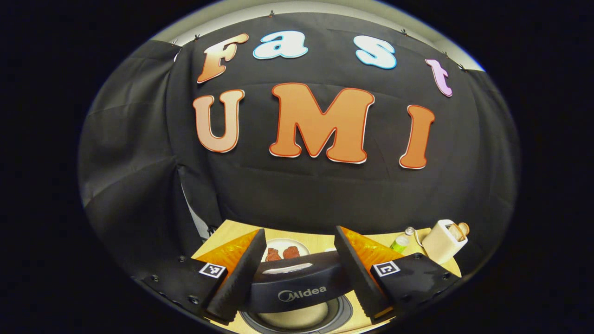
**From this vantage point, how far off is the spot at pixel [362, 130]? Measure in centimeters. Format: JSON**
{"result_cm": 46.3}

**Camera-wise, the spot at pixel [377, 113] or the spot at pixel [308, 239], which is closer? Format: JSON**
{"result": "spot at pixel [377, 113]"}

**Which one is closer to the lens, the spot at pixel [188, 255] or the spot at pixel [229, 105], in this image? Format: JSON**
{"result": "spot at pixel [229, 105]"}

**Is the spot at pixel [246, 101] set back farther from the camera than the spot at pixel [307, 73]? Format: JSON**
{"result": true}

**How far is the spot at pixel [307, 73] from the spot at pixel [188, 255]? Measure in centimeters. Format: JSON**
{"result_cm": 144.3}

